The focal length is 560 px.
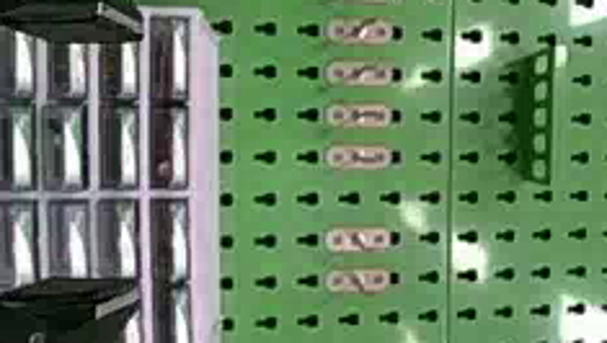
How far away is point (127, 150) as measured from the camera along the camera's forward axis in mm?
527

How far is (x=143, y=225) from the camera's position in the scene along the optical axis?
1.756 ft

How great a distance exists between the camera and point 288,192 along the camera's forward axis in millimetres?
693

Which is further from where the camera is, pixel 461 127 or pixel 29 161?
pixel 461 127

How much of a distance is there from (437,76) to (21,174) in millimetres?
466

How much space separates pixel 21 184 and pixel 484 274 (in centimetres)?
52.7

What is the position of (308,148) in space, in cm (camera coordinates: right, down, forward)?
(0.8, -2.9, 68.9)

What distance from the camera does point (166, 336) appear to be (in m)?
0.546

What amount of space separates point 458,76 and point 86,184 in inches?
17.28

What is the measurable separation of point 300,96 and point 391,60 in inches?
4.75

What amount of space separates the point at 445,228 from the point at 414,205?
0.051 m

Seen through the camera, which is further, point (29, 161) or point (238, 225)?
point (238, 225)

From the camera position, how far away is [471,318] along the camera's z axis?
27.97 inches

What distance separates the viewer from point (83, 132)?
0.527 meters

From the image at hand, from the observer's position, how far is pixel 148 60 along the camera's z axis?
525mm

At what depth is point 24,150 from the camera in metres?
0.521

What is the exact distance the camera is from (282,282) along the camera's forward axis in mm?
701

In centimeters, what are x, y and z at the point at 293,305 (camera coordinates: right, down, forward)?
(-1.0, 16.7, 70.4)

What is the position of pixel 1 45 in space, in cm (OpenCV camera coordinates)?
(-25.8, -11.0, 51.6)

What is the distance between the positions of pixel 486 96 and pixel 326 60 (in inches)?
8.21

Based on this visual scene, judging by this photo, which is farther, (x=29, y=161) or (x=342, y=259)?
(x=342, y=259)
